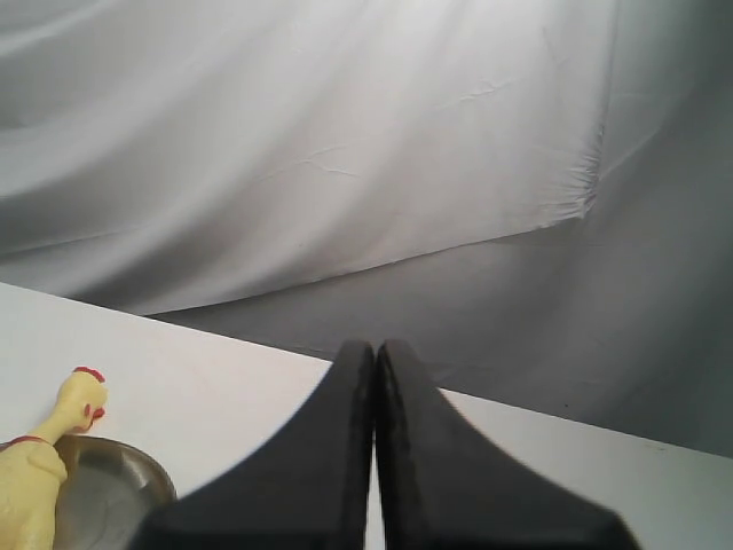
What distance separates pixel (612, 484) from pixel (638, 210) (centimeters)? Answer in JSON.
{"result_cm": 46.6}
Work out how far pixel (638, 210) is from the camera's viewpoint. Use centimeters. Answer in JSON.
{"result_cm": 91.3}
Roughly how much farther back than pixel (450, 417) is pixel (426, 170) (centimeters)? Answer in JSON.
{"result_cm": 89.3}
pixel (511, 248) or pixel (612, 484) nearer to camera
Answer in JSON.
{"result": "pixel (612, 484)"}
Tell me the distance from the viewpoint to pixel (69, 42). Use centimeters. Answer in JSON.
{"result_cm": 111.3}
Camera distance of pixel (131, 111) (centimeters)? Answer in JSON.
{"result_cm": 111.3}
